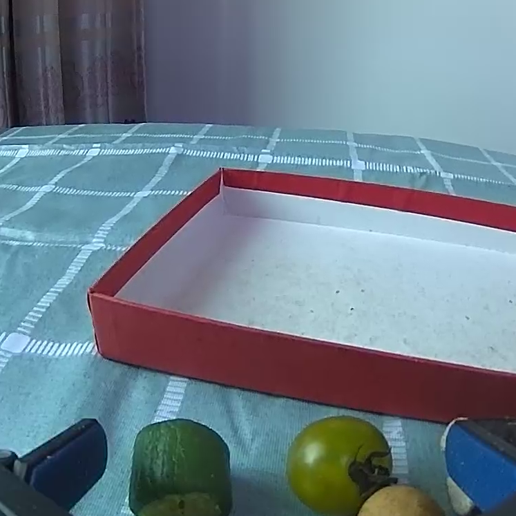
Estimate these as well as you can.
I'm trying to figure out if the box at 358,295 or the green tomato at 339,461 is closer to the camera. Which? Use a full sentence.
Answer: Checking the box at 358,295 against the green tomato at 339,461, the one with less depth is the green tomato.
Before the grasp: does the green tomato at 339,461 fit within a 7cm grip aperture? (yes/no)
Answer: yes
